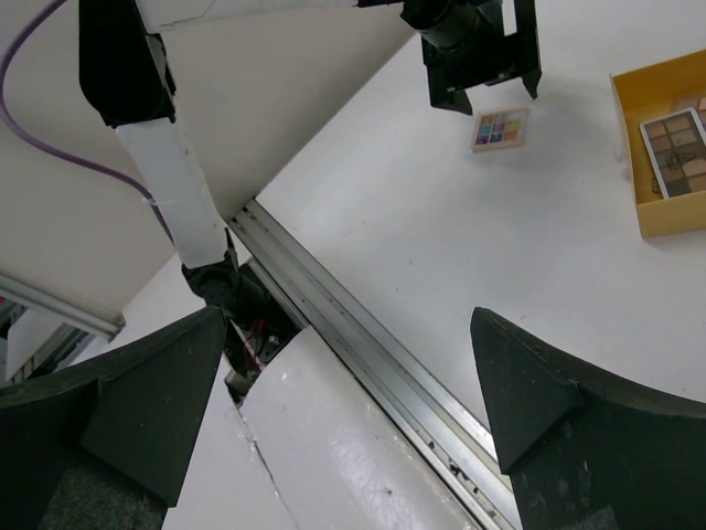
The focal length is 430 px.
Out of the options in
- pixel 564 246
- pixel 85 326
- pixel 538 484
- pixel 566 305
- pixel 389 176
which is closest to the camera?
pixel 538 484

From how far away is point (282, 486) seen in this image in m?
0.49

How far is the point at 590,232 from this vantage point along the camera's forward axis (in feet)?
1.51

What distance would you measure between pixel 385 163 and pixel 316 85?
0.28 meters

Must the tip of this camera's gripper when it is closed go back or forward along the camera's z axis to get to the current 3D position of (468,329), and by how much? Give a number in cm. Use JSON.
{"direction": "forward", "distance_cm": 32.6}

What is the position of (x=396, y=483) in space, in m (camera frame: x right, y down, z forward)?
(0.033, 0.218, 0.424)

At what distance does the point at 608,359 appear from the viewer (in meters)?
0.39

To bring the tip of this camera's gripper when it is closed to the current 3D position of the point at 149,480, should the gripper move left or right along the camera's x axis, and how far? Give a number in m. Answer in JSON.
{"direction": "left", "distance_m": 0.044}

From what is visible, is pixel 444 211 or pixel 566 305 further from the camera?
pixel 444 211

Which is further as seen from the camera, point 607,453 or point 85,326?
point 85,326

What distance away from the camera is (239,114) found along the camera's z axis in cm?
79.7

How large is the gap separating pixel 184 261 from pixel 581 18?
661 mm

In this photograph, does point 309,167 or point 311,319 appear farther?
point 309,167

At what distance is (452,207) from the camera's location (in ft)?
1.88

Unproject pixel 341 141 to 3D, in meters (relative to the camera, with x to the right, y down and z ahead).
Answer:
(-0.039, -0.217, 0.785)

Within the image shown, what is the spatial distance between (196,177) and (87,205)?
1.278ft

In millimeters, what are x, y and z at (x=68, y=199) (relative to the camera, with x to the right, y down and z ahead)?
(-480, -102, 700)

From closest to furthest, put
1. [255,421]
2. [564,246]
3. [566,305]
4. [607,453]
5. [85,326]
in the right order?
[607,453], [566,305], [564,246], [255,421], [85,326]

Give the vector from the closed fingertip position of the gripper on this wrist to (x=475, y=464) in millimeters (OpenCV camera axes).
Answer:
(112, 171, 254)

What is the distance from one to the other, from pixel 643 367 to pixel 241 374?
48.2 centimetres

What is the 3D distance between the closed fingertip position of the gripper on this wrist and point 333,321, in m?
0.44

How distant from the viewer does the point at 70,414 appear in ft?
0.24

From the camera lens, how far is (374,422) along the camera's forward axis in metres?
0.47

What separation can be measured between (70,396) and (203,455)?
1.870 ft

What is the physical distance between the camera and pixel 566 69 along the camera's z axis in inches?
23.59

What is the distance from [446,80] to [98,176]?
1.886 feet

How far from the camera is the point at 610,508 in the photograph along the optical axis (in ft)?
0.23
